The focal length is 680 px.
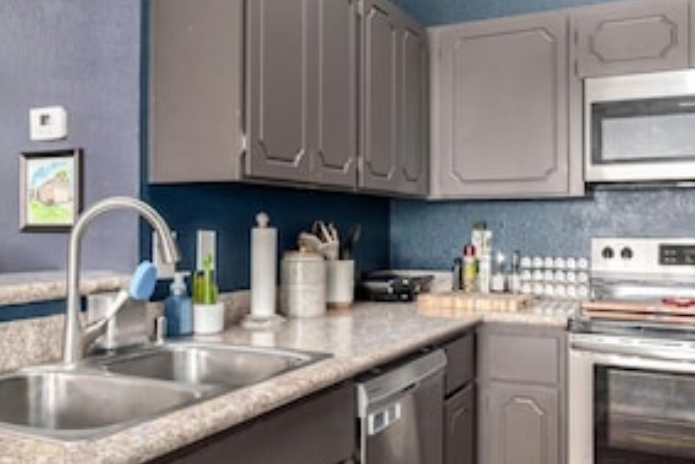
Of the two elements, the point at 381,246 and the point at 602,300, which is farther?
the point at 381,246

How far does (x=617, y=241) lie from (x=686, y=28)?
916 mm

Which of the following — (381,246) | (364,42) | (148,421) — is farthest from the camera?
(381,246)

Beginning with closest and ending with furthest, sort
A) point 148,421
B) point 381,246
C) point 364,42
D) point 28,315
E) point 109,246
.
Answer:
point 148,421, point 28,315, point 109,246, point 364,42, point 381,246

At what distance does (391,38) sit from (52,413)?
2.01 metres

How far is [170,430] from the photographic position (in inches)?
43.4

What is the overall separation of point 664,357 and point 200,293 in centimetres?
154

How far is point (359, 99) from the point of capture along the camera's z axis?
262 cm

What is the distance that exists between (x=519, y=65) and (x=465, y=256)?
930mm

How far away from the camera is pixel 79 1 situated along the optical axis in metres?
2.16

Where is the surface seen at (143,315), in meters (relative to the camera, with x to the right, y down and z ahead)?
(-0.59, 0.24, 1.95)

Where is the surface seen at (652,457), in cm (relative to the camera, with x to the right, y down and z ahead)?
(102, 76, 234)

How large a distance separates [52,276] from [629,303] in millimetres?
2103

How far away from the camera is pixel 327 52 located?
2414 mm

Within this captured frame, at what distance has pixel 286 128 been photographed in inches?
86.2

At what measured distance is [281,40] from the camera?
215cm

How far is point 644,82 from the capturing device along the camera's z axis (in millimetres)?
2744

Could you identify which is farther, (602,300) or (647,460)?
(602,300)

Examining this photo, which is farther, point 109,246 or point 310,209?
point 310,209

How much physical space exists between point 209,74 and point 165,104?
0.18 metres

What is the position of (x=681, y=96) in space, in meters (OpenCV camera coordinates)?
(1.30, -0.53, 2.68)

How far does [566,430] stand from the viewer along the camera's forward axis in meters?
2.52

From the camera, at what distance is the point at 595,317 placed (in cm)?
255
